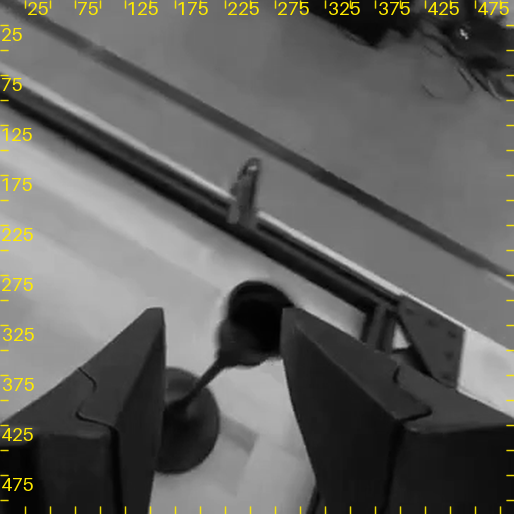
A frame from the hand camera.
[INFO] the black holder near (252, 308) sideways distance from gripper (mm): 13 to the right
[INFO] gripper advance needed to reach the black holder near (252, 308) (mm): 68
